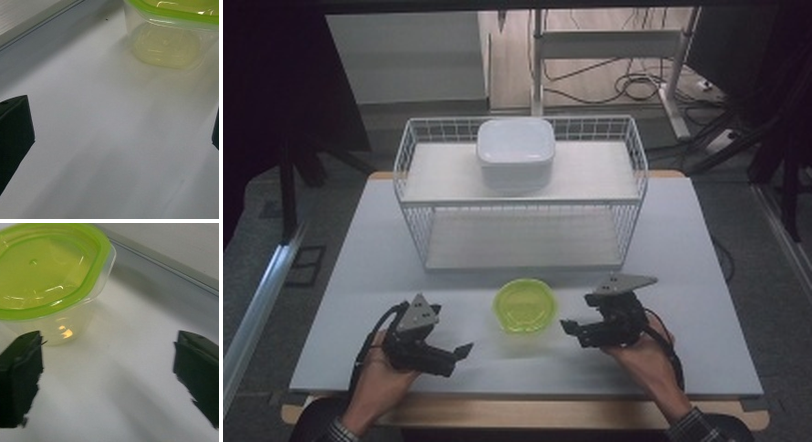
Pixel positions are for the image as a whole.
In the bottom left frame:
[request] Looking at this photo, what's the depth of point (24, 407)?
[reply] 7 cm.
[request] Depth of point (96, 240) from the viewer?
[reply] 14 cm.
[request] What's the depth to point (0, 307)?
[reply] 12 cm.
[request] How far is point (117, 419) to point (0, 307)?
[reply] 11 cm.
[request] Estimate the real-world distance between point (130, 378) and point (24, 407).
[reply] 9 cm.
